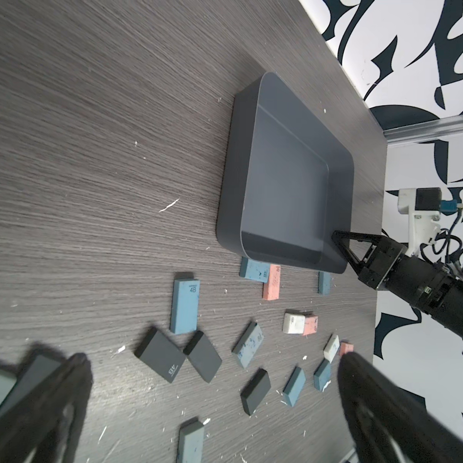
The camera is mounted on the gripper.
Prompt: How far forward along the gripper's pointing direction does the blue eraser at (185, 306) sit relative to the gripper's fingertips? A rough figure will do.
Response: About 114 millimetres

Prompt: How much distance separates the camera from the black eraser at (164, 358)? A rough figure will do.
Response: About 219 millimetres

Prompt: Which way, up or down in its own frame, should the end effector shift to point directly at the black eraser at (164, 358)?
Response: Down

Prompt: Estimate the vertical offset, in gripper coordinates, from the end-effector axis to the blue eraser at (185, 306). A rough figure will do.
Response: 81 millimetres down

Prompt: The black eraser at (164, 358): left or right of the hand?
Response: Left

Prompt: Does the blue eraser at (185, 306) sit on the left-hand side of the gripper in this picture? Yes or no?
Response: Yes

